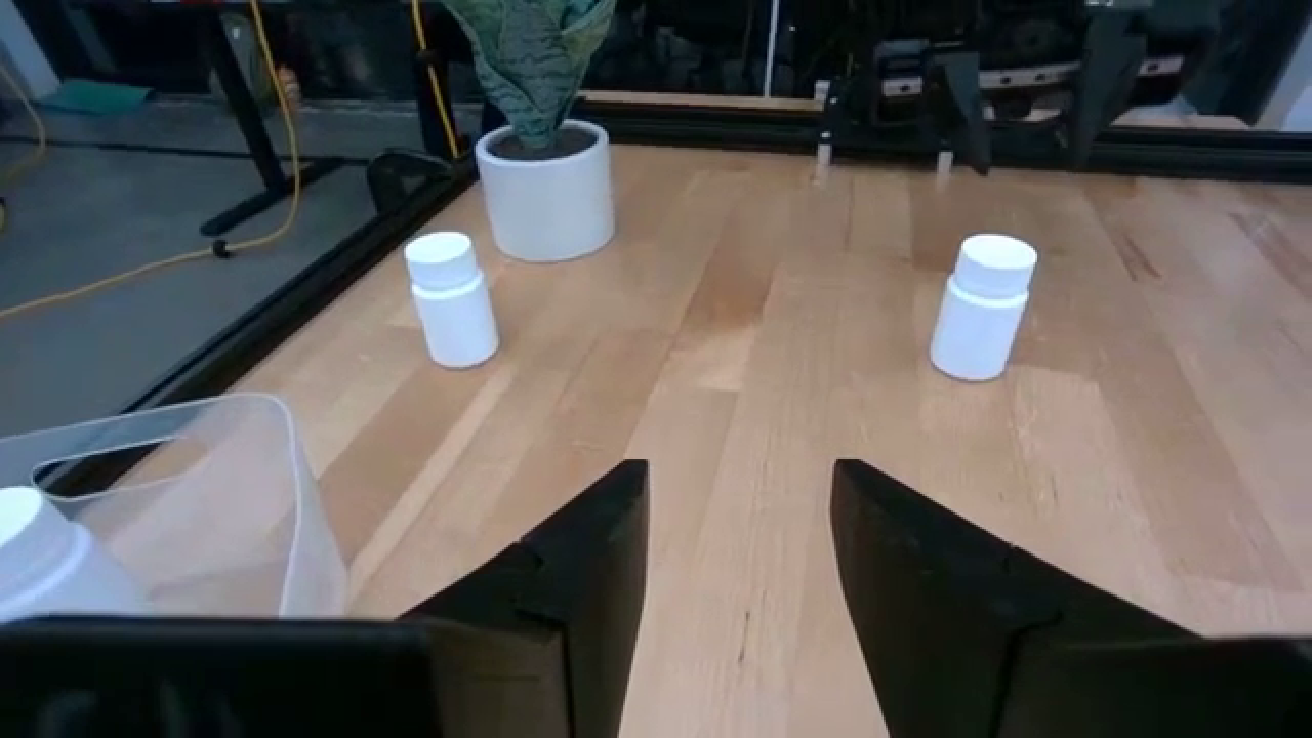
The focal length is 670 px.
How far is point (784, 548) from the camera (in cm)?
27.6
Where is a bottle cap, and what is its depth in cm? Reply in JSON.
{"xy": [439, 253], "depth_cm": 34.9}
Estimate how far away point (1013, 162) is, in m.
0.579
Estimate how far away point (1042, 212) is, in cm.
51.3
